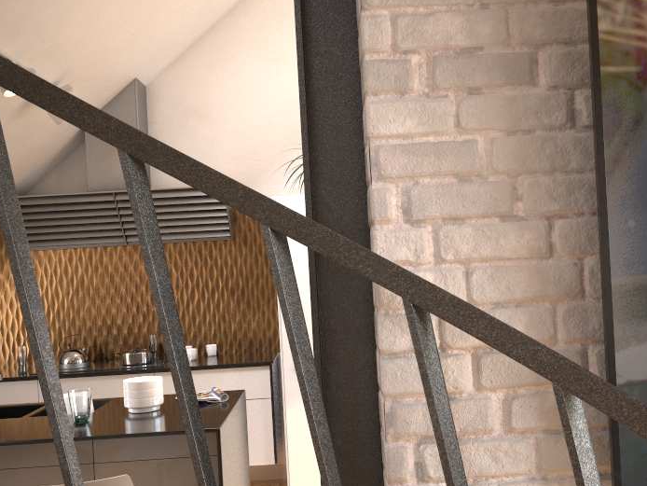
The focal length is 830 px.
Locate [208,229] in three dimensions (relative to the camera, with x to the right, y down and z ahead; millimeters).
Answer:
(-826, -94, 5981)

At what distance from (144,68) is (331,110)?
14.9 feet

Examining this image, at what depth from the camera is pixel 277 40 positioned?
6123 millimetres

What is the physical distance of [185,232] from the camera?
237 inches

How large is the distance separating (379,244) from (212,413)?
2562 mm

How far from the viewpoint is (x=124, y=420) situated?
12.2ft

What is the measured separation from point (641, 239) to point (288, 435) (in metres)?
4.25

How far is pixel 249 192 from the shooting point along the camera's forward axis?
130 cm

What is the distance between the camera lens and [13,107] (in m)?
4.77

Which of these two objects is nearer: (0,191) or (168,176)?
(0,191)

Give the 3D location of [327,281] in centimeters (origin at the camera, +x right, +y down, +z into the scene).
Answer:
(1, 7, 152)

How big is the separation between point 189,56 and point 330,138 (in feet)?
15.9

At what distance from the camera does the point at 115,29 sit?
4911mm

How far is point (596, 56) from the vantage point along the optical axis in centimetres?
128

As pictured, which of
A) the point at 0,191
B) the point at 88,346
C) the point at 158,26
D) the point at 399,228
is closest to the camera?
the point at 0,191

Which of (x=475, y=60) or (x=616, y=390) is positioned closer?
(x=616, y=390)

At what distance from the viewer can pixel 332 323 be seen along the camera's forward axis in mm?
1521

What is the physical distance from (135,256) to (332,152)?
479 centimetres

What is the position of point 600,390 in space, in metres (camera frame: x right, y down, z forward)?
(0.39, 0.21, 1.14)

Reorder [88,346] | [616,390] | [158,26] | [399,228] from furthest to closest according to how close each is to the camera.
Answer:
[88,346]
[158,26]
[399,228]
[616,390]

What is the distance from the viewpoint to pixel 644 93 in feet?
4.18

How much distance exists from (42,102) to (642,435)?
101cm

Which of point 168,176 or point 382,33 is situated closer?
point 382,33
